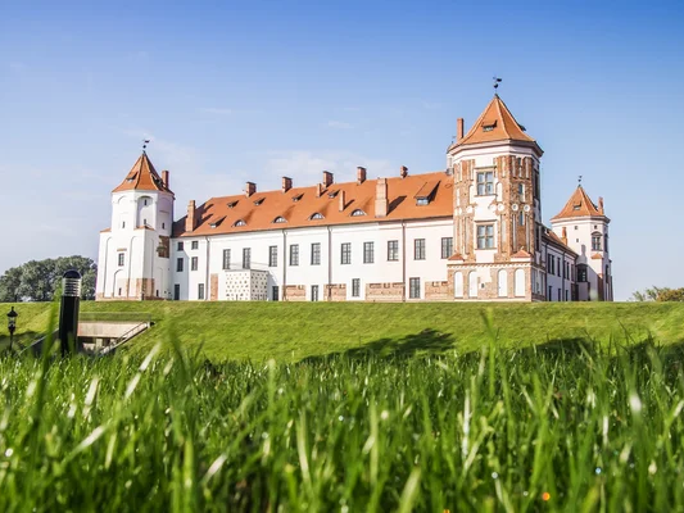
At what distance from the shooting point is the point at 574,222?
72.6 meters

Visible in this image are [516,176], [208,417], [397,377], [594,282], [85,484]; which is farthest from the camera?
[594,282]

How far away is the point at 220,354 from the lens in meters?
25.7

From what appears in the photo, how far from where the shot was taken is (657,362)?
88.9 inches

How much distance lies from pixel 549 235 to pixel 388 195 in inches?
584

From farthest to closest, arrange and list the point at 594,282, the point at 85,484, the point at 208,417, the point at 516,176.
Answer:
the point at 594,282 > the point at 516,176 > the point at 208,417 > the point at 85,484

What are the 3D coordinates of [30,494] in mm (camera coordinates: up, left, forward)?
(-552, 723, 1536)

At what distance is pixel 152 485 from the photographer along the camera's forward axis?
190cm

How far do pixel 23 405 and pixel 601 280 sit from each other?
71.4 m

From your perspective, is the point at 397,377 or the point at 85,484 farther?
the point at 397,377

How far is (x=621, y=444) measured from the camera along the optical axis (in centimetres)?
213

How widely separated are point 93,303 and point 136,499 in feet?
153

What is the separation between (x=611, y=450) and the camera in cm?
202

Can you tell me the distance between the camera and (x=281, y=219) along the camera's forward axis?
2222 inches

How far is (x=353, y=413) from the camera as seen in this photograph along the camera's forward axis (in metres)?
2.02

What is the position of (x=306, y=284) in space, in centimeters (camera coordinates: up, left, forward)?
(-224, 292, 5412)

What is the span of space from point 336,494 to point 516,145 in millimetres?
43588

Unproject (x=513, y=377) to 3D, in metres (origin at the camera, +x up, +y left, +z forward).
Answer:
(-0.77, -1.09, 4.24)

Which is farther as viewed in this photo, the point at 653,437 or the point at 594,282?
the point at 594,282

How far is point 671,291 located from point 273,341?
6195cm

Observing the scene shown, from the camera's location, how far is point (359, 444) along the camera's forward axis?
2026mm

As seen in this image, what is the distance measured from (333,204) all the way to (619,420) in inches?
2096

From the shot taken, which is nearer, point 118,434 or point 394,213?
point 118,434
